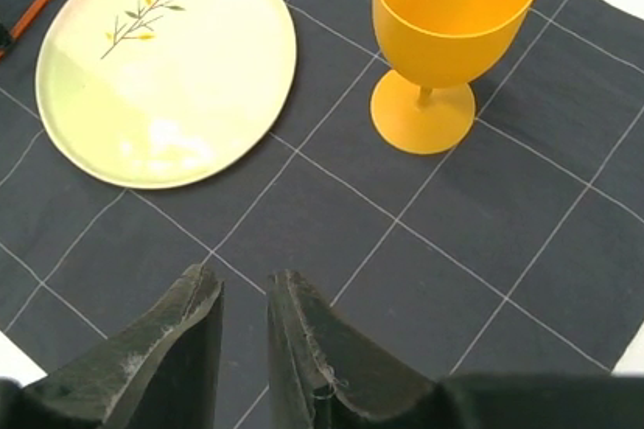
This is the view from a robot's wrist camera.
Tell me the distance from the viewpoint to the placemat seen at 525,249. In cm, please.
40.6 cm

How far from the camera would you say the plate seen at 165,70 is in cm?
48.3 cm

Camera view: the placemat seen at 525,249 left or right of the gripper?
Right

